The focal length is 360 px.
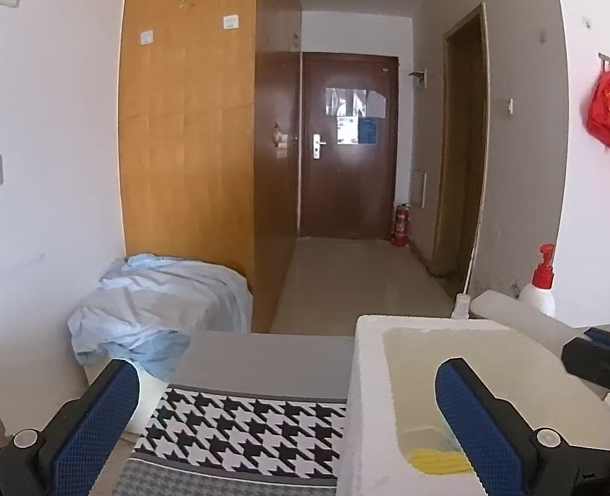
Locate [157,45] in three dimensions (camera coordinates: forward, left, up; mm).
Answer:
(1205, 586, 827)

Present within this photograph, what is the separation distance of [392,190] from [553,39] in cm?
275.6

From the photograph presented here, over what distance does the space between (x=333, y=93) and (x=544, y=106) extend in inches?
103.48

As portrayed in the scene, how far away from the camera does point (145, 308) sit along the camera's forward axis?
111.2cm

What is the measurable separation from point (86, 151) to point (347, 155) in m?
2.990

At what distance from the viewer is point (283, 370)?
47.0cm

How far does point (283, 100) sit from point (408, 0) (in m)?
2.027

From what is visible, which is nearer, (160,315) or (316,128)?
(160,315)

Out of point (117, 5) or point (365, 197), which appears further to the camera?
point (365, 197)

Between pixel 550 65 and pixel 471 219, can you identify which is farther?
pixel 471 219

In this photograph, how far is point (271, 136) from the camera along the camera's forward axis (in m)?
1.791

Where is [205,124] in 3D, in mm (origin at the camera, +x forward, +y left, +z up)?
(1299, 378, 482)

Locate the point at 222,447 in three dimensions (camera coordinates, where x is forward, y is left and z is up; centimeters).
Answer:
(32.4, 8.3, -20.7)

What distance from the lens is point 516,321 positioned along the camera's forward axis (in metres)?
0.175

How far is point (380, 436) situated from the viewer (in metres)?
0.152

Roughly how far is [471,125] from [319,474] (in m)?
2.758

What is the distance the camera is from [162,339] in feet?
3.265

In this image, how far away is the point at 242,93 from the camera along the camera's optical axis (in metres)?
1.263

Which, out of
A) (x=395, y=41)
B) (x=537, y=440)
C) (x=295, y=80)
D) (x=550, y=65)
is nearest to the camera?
(x=537, y=440)

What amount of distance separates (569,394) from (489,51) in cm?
218.8

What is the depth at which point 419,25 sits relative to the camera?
9.935 ft

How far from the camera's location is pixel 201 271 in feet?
4.446

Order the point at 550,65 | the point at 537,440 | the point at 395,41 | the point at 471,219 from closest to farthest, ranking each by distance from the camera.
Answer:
1. the point at 537,440
2. the point at 550,65
3. the point at 471,219
4. the point at 395,41
